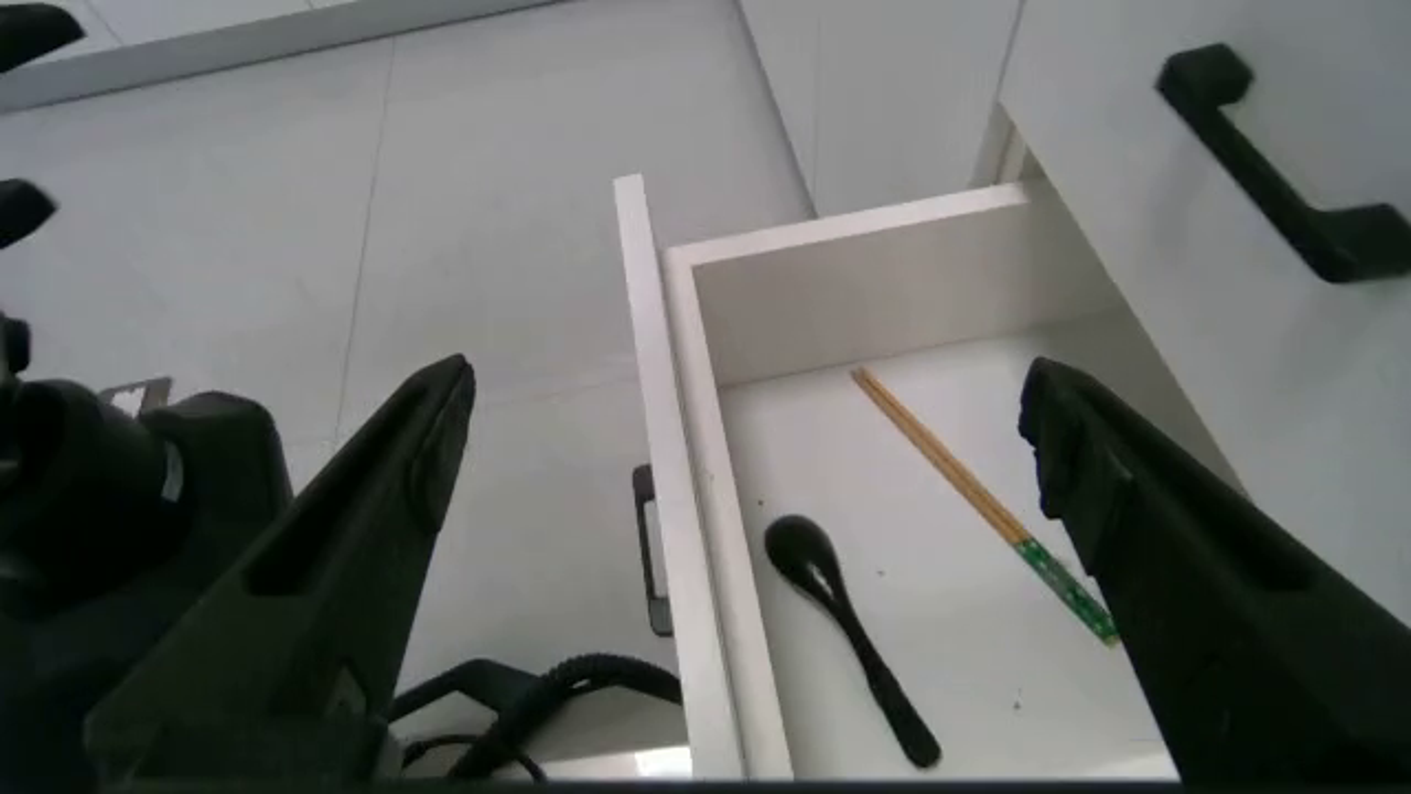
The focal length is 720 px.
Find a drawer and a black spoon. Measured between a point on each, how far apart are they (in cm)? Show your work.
Drawer: at (942, 287), depth ~ 47.5 cm
Black spoon: at (796, 539), depth ~ 46.6 cm
Gap across the image ~ 19.2 cm
Depth gap = 47.5 - 46.6 = 0.9 cm
Total distance = sqrt(gap across the image**2 + depth gap**2) = sqrt(19.2**2 + 0.9**2) = 19.2 cm
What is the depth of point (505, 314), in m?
1.085
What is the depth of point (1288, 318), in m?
0.244
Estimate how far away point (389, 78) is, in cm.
146.3
